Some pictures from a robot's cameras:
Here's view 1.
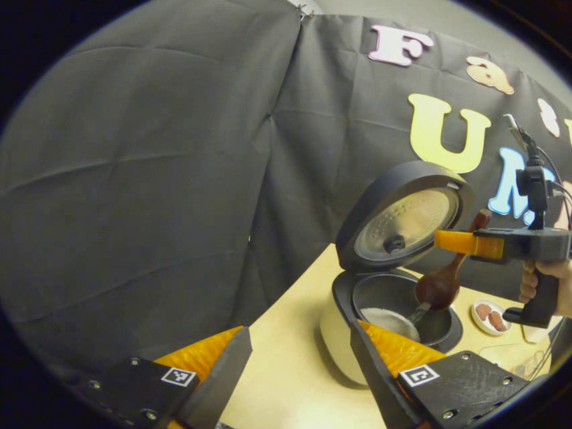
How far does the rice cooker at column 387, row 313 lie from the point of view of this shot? 387 mm from the camera.
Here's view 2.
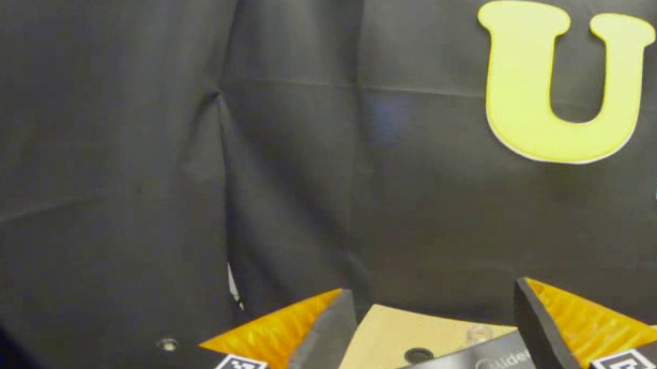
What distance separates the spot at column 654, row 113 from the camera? It's 414 mm away.
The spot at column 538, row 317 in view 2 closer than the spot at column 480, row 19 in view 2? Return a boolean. true
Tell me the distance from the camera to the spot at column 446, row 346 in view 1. Close to 199 mm.
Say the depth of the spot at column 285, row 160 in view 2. The camera is 751 mm from the spot at column 285, row 160 in view 2.
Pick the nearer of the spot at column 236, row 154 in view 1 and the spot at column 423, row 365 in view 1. The spot at column 423, row 365 in view 1, it seems.
